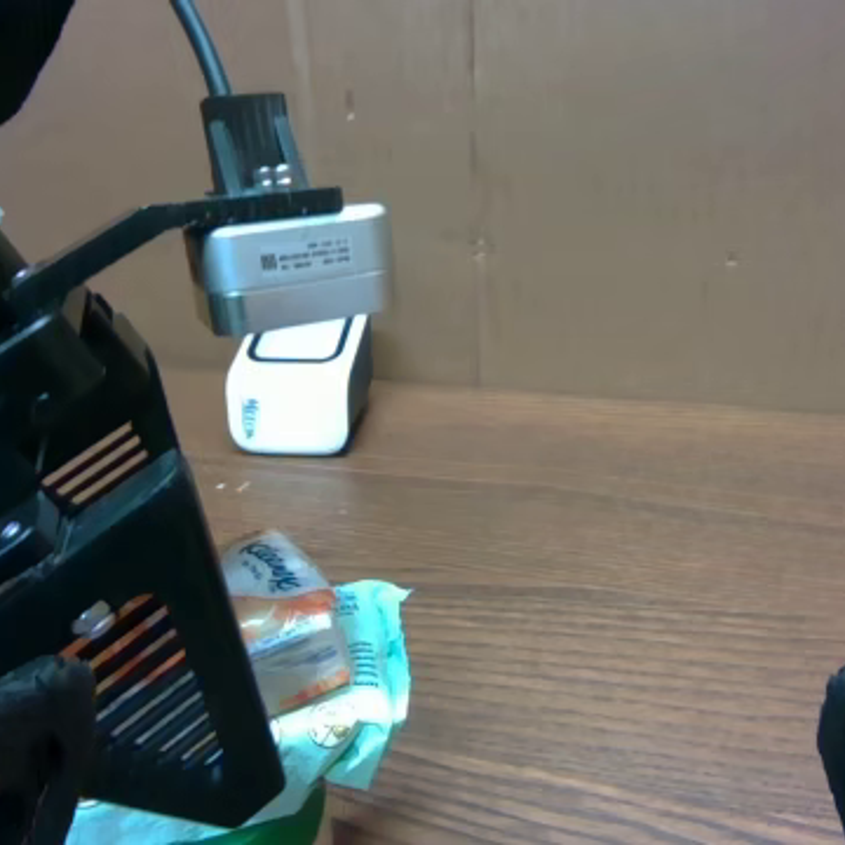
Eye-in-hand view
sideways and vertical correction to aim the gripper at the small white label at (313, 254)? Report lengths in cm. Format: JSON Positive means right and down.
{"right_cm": -3.1, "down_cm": -3.7}
